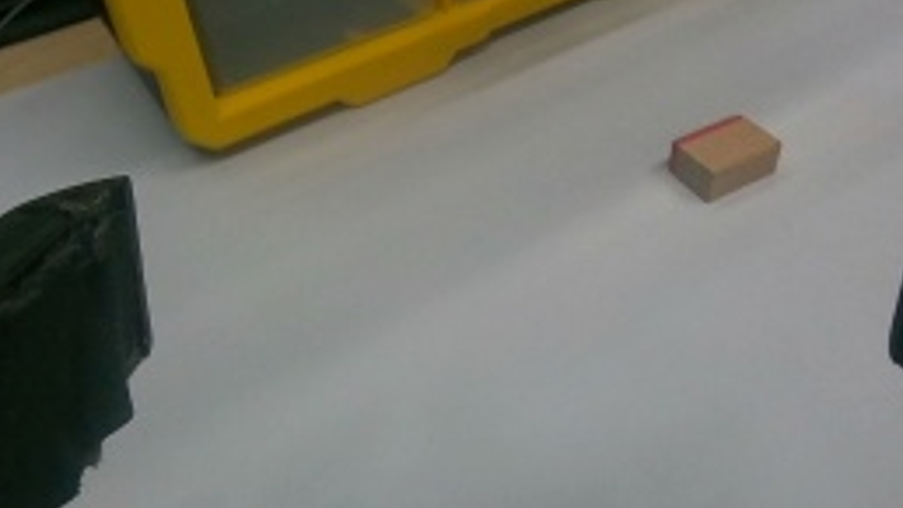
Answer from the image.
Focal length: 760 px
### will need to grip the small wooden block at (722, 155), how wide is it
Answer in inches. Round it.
1 in

